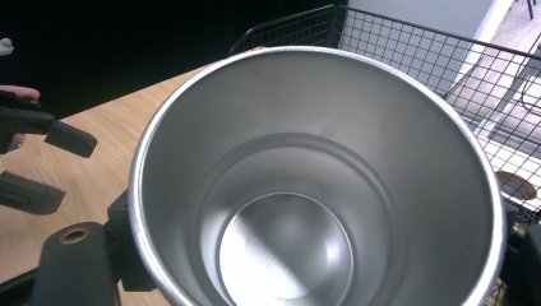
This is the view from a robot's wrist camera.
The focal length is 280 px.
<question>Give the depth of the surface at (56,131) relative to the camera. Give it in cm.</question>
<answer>approximately 26.6 centimetres</answer>
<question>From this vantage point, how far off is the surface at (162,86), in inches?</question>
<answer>approximately 20.6 inches</answer>
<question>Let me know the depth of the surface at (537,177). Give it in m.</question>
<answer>approximately 0.367 metres</answer>
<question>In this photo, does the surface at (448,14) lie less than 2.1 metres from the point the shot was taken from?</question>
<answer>yes</answer>
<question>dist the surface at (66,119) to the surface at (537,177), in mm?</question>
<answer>approximately 692 millimetres</answer>
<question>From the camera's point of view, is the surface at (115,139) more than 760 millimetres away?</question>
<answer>no</answer>
